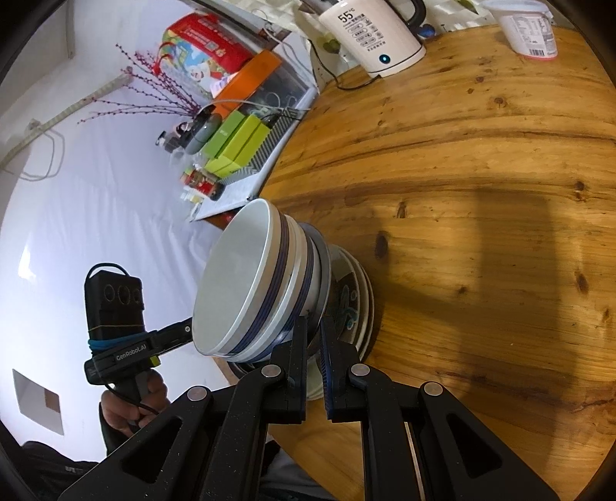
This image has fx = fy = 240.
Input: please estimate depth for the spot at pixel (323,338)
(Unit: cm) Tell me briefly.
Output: About 9.8 centimetres from the camera.
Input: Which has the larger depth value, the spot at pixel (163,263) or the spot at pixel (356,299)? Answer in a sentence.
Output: The spot at pixel (163,263) is further.
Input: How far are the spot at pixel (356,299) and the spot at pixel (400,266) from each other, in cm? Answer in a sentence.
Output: I'd say 5.2 centimetres.
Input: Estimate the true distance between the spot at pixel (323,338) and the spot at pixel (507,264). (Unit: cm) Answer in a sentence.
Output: The distance is about 13.2 centimetres.
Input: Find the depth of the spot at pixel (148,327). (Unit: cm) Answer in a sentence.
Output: I'd estimate 101.2 centimetres.
